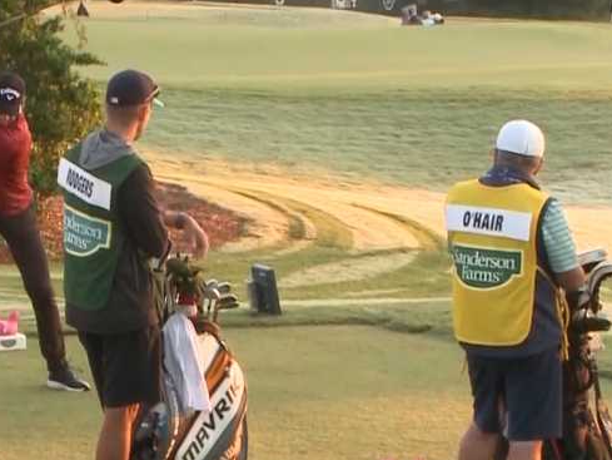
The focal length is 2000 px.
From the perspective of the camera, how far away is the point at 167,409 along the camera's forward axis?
27.1 feet

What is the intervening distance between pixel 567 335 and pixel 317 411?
286 cm

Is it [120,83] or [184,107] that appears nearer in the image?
[120,83]

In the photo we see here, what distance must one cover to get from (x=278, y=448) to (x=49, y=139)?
16.8m

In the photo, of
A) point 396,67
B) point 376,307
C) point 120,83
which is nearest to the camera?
point 120,83

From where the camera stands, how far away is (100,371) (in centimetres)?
814

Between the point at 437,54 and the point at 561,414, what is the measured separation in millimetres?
44373

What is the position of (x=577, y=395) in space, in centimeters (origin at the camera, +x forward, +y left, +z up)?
(856, -115, -70)

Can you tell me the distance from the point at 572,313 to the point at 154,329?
1818 millimetres

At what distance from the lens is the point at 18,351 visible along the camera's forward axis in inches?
516

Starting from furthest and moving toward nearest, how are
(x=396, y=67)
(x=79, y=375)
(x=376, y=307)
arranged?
(x=396, y=67) → (x=376, y=307) → (x=79, y=375)

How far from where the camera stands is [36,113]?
1029 inches

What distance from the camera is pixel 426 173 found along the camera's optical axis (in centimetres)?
3740

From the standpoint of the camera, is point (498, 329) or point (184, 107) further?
point (184, 107)

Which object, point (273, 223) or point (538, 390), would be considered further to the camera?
point (273, 223)

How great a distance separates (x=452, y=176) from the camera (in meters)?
37.1

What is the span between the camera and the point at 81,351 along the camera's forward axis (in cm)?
1304

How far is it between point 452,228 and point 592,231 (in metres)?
22.6

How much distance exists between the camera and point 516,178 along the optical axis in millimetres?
8157

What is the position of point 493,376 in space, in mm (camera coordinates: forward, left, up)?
(8306, -772, -605)

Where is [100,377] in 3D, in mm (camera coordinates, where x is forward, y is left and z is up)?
(8123, 838, -604)

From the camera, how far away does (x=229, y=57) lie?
2025 inches

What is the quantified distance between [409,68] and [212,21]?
385 inches
